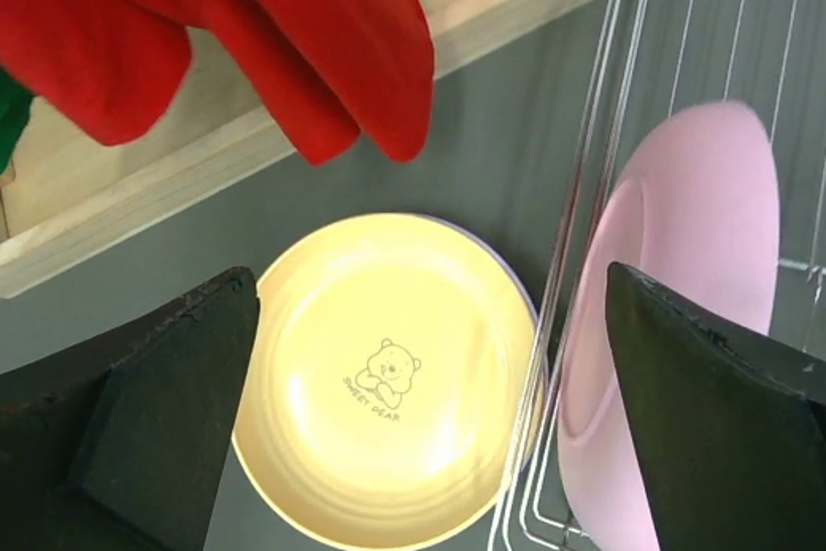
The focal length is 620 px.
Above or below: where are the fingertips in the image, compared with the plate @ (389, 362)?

above

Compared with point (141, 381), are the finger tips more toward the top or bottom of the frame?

top

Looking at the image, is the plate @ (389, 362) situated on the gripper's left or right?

left

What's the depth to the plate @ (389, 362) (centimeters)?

39.9 centimeters

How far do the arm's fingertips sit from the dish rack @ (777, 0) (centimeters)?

37.8 centimeters

